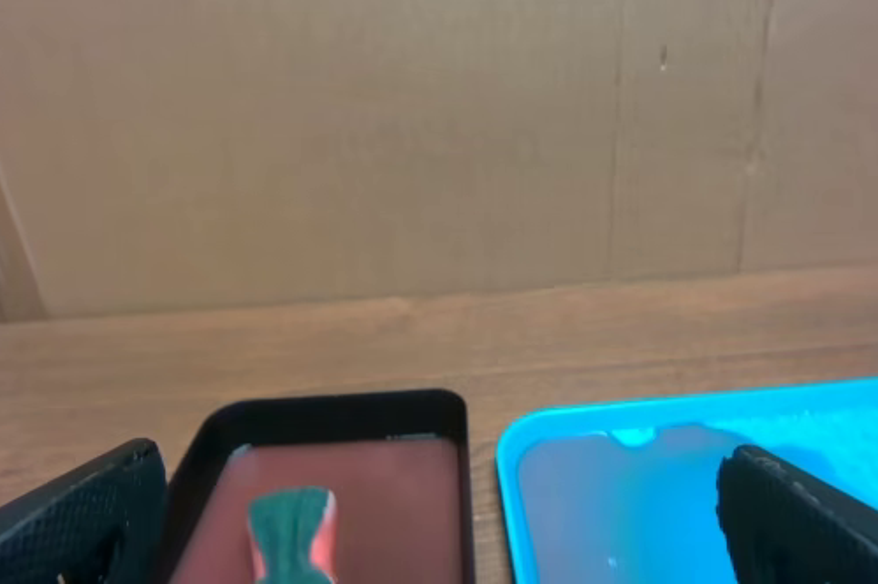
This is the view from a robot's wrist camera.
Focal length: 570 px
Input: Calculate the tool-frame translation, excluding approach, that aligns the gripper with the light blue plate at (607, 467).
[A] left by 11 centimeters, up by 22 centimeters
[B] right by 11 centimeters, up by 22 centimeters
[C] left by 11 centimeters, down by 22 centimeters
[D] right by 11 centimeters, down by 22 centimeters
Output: [D]
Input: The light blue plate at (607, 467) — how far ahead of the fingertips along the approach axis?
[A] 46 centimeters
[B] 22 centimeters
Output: [B]
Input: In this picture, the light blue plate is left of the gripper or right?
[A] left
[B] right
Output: [B]
